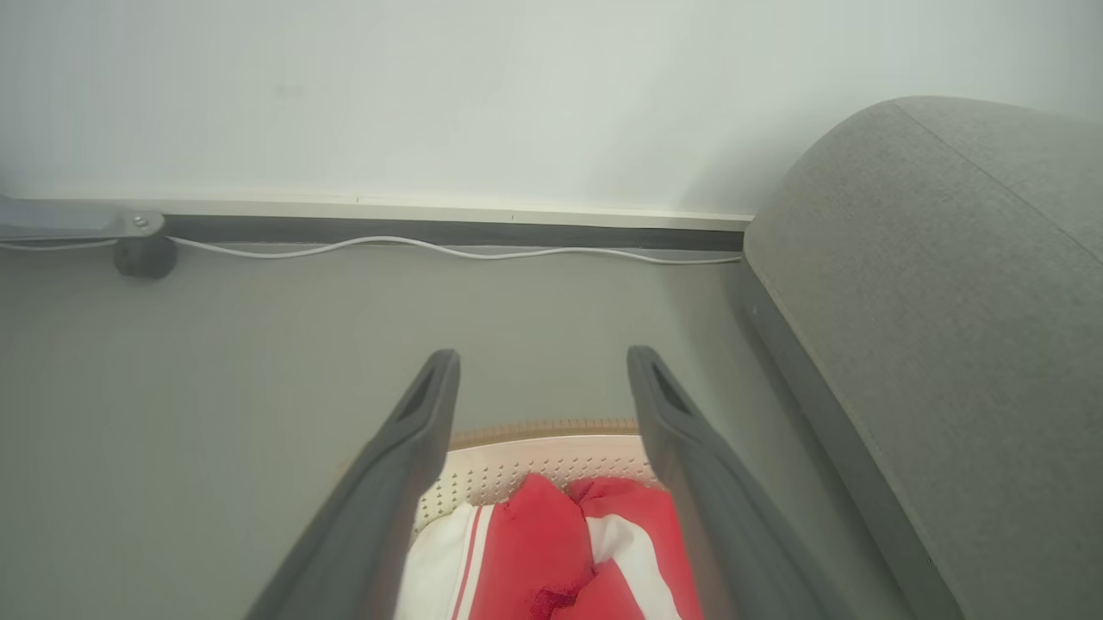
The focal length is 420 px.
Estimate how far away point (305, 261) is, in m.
0.588
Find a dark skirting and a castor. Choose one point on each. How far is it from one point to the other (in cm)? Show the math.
Dark skirting: pixel (449, 231), depth ≈ 63.8 cm
Castor: pixel (145, 255), depth ≈ 50.0 cm
Difference across the image ≈ 35.8 cm
Depth difference = 63.8 − 50.0 = 13.8 cm
Straight-line distance = √(difference across the image² + depth difference²) = √(35.8² + 13.8²) = 38.4 cm
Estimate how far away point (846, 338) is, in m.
0.431
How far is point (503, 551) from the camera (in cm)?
32.6
